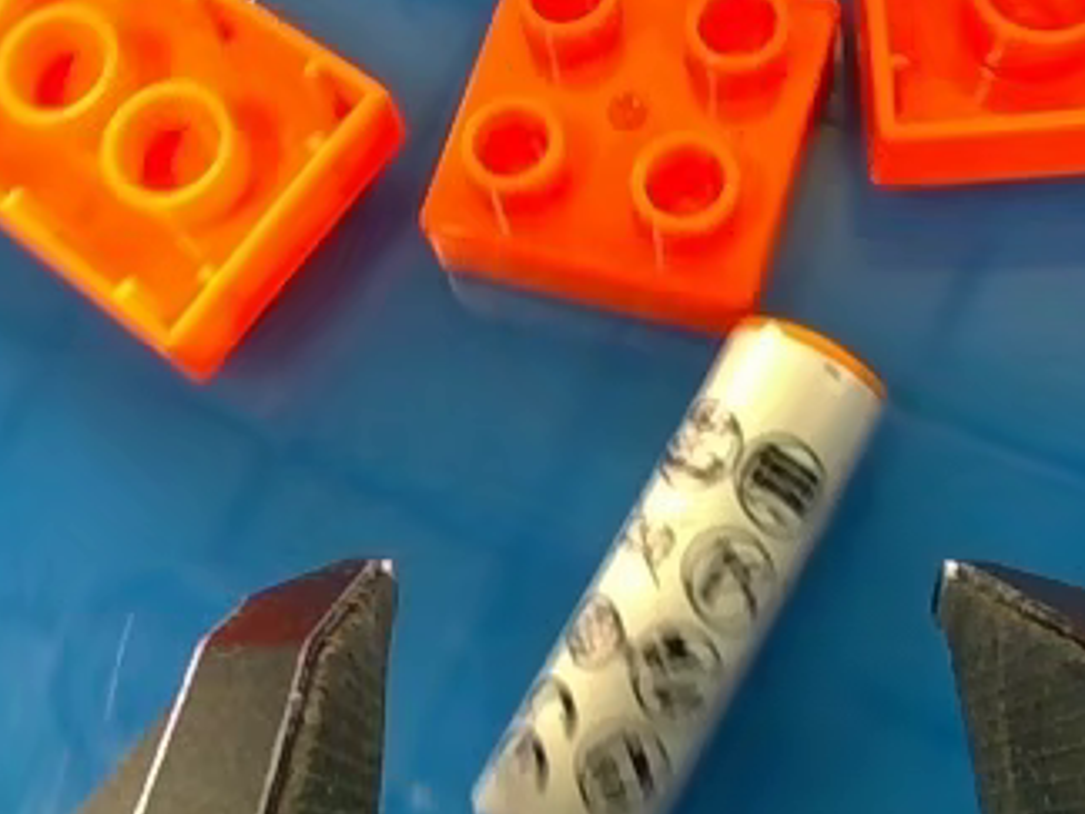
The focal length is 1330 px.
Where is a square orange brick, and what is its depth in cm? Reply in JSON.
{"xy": [644, 135], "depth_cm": 12.9}
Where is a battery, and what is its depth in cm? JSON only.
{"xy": [684, 601], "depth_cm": 11.6}
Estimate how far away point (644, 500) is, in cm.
12.2
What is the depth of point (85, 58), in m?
0.14
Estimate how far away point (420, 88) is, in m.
0.14
